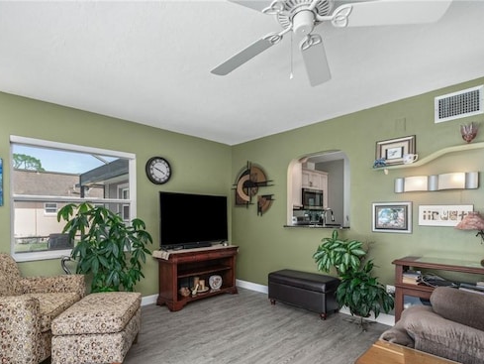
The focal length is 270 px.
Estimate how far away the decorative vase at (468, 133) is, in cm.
254.3
